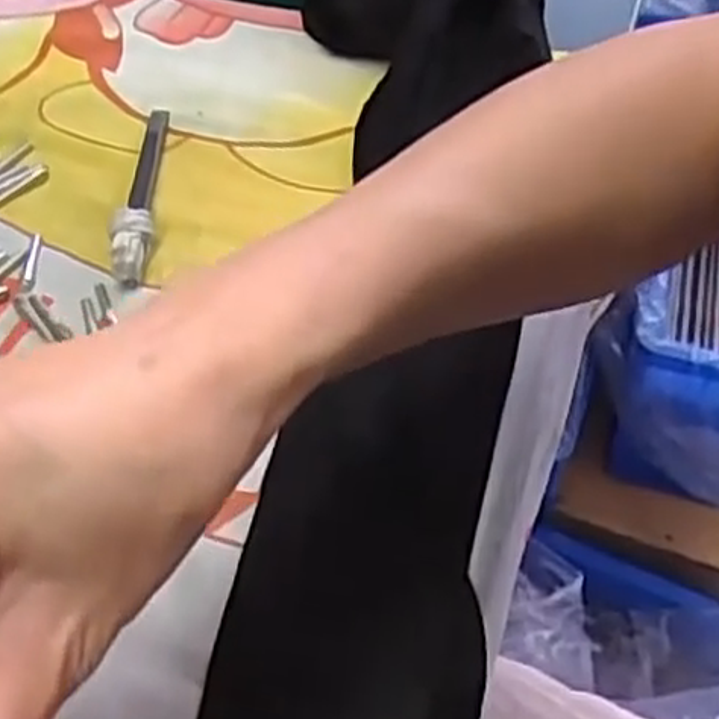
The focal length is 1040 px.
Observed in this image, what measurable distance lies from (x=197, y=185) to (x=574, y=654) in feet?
2.058

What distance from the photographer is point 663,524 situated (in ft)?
3.547

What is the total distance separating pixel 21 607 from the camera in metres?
0.186

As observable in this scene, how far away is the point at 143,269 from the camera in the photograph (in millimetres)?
393

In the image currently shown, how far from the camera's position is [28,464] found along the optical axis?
0.179 meters

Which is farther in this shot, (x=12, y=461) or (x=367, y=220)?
(x=367, y=220)

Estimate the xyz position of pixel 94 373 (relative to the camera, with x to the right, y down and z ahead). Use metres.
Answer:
(-0.051, 0.003, 0.197)

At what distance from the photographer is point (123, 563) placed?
19.2 cm

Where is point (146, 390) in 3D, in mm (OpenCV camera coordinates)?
(-41, 6, 198)

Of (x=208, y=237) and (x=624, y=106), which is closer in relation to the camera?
(x=624, y=106)

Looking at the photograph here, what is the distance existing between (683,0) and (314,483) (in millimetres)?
893

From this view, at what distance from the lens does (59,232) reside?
410mm

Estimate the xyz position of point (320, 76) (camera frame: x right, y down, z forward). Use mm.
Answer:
(-17, -129, 468)

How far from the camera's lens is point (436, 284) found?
0.247m

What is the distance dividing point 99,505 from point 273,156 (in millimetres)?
272

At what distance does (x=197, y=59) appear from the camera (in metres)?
0.477

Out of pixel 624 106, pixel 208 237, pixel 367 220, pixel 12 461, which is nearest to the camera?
pixel 12 461

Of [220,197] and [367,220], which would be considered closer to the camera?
[367,220]

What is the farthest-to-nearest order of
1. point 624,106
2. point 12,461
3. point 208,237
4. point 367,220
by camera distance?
point 208,237
point 624,106
point 367,220
point 12,461

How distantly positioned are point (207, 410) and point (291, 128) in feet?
0.867

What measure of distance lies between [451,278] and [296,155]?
19.9cm

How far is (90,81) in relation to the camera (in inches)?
18.74
